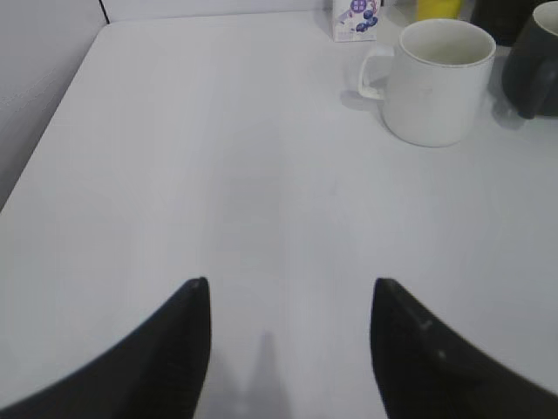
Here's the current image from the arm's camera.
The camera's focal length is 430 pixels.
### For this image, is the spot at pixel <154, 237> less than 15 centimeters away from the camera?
No

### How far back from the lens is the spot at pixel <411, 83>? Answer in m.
About 0.371 meters

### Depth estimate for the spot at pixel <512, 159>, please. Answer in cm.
About 39.1 centimeters

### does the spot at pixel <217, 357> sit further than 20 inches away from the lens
No

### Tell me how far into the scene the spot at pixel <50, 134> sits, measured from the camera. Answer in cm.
About 44.7 centimeters

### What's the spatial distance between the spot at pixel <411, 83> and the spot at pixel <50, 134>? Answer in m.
About 0.360 meters

